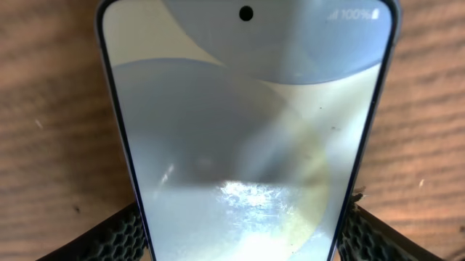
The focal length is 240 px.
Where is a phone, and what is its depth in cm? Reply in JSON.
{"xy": [245, 77], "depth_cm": 6.3}
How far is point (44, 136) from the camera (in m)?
0.080
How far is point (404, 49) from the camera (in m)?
0.069
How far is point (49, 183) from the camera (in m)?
0.089
